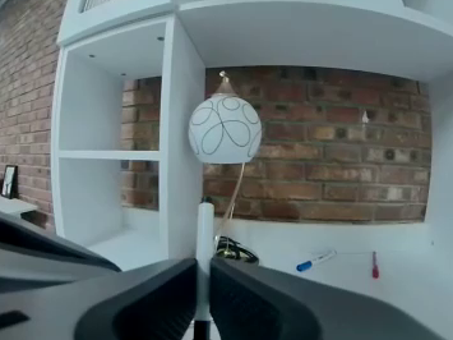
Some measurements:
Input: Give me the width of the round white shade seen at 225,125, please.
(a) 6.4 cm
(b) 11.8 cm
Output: b
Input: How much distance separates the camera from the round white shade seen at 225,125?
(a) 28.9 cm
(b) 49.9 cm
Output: a
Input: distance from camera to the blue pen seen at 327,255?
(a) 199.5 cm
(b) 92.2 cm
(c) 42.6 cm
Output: c
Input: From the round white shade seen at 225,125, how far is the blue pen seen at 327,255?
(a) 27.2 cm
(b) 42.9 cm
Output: b
